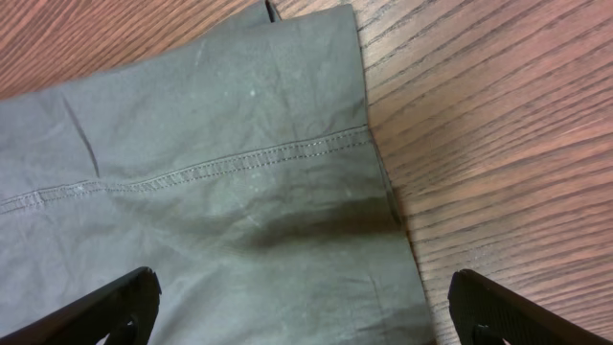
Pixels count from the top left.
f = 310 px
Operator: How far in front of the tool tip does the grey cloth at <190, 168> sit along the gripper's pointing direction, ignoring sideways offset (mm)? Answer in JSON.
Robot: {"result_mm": 122}
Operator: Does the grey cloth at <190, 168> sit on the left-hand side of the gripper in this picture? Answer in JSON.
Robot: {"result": true}
